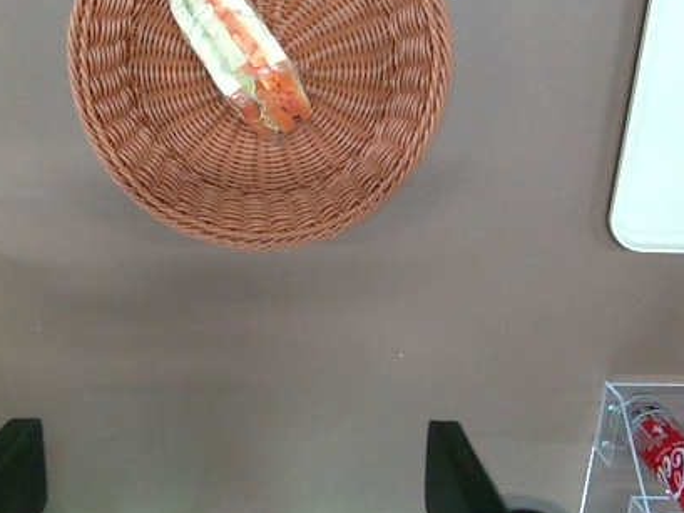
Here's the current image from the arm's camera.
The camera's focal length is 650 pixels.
Any round reddish-brown wicker basket in view? Write 1 for yes and 0 for no.

1

What is the depth value of the sandwich (cm)? Use a full sentence.

In this image, the depth of the sandwich is roughly 42.4 centimeters.

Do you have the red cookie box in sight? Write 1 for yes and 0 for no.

0

